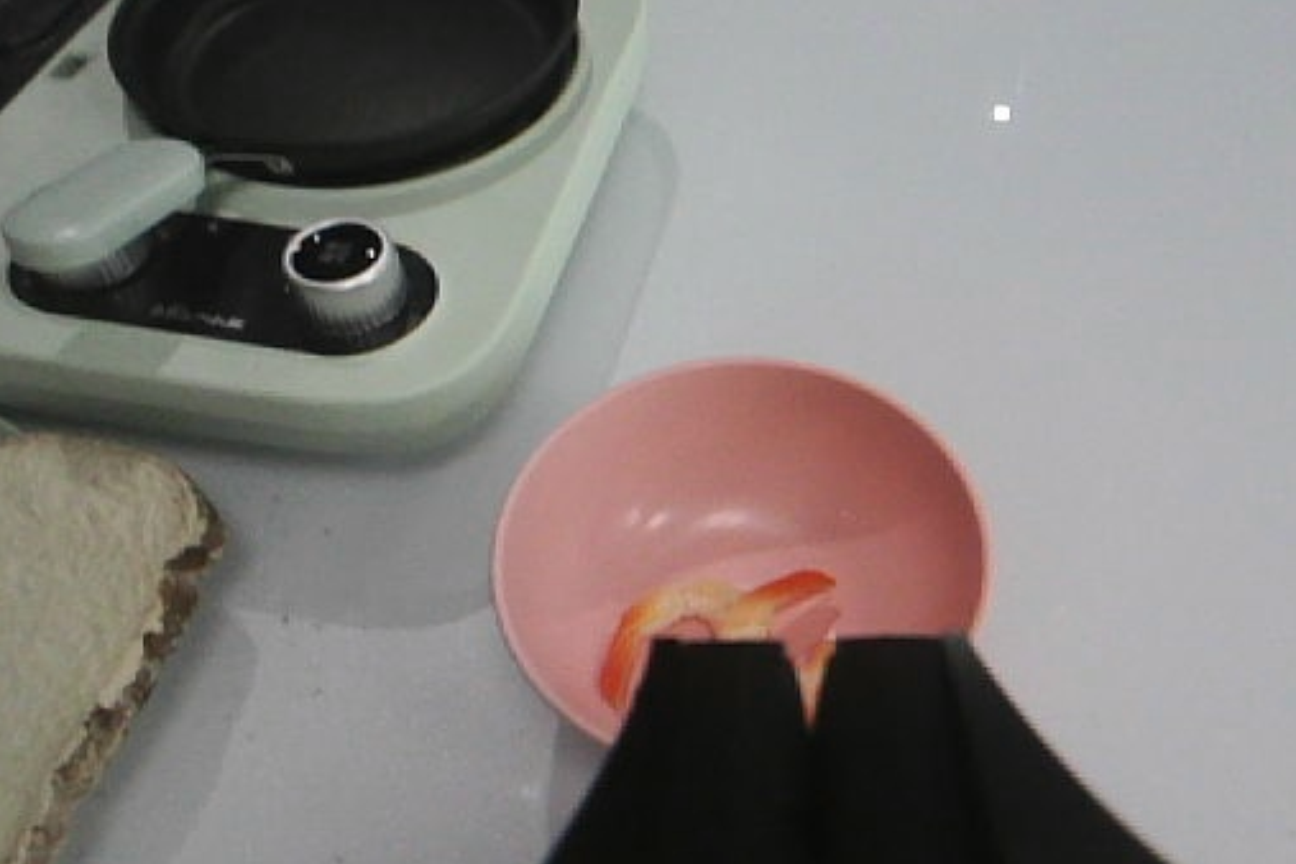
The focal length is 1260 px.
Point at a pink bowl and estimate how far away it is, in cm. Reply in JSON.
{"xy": [747, 471], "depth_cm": 39.1}
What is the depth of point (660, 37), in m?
0.587
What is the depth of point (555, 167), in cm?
43.6
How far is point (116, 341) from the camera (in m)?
0.380
